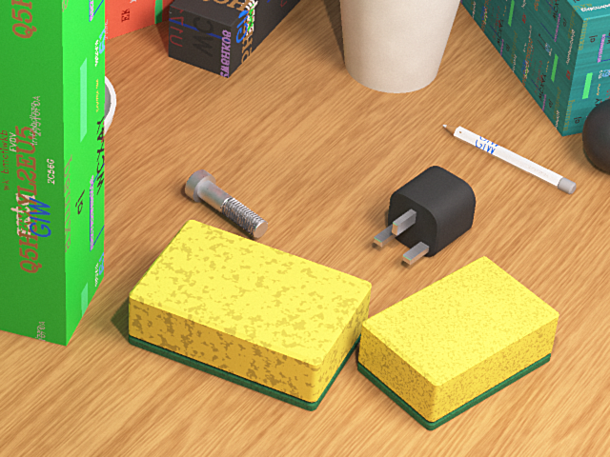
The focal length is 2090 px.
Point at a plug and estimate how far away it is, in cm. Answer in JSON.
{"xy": [429, 213], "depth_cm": 121.1}
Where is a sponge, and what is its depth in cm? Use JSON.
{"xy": [457, 342], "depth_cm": 112.7}
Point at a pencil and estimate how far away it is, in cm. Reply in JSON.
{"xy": [512, 159], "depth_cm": 130.0}
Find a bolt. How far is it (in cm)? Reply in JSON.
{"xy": [224, 203], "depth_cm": 124.0}
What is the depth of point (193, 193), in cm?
124.9
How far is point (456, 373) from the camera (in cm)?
111.0
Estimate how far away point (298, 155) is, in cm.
129.9
